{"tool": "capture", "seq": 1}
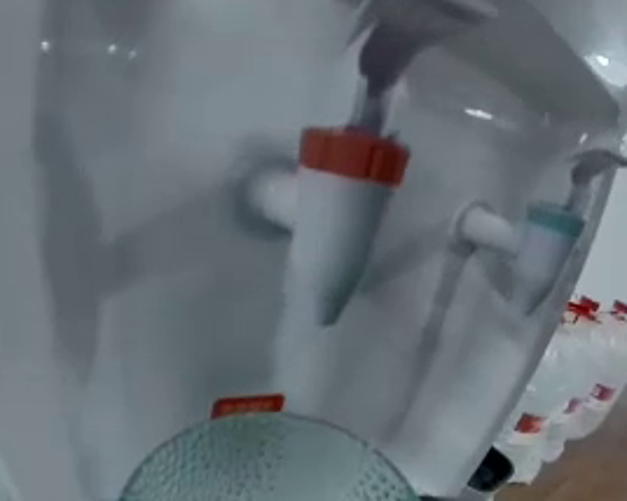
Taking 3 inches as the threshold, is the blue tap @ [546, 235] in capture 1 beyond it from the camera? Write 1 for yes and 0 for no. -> 1
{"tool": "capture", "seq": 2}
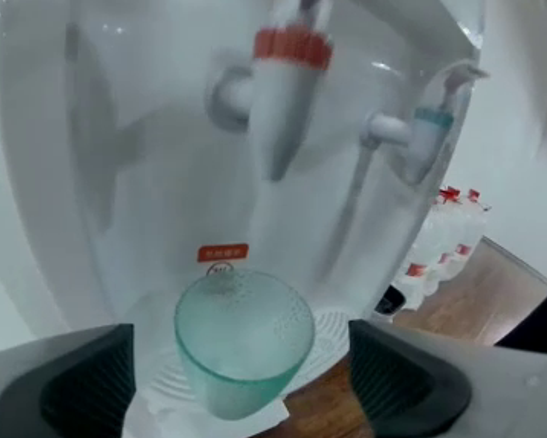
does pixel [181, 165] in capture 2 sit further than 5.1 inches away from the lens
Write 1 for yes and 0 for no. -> 0
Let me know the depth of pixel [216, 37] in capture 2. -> The depth is 3.0 inches.
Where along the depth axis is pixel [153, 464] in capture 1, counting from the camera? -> Looks like 3.1 inches.
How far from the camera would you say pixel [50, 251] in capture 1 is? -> About 3.2 inches from the camera.
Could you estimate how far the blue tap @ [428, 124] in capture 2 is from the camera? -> About 4.4 inches.
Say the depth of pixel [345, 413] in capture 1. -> I'd say 6.3 inches.
